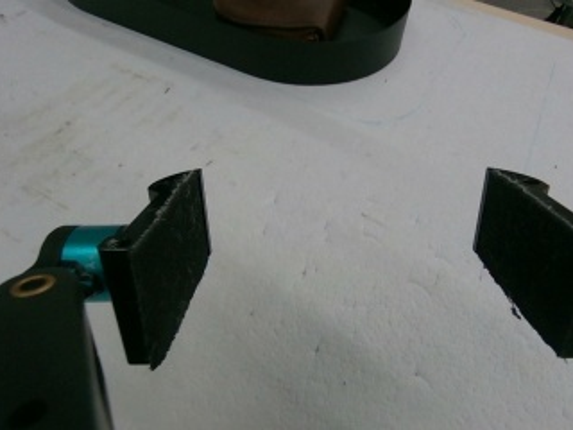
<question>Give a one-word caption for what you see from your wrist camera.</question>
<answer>Workspace</answer>
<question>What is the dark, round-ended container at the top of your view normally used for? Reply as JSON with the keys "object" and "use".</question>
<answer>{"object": "tray", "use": "holding or carrying small items"}</answer>
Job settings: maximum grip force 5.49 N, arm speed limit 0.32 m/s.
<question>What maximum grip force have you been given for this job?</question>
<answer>The maximum grip force is 5.49 N.</answer>
<question>Tell me if the spot at pixel 138,115 is farther away than the spot at pixel 242,321.</question>
<answer>yep</answer>
<question>Which is nearest the camera out of the tray located at 308,61 and the spot at pixel 439,18?</question>
<answer>the tray located at 308,61</answer>
<question>What's the z-distance of the spot at pixel 22,244 from the camera?</question>
<answer>around 6.8 in</answer>
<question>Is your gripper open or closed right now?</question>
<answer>Your gripper is open, with a wide gap between its two jaws.</answer>
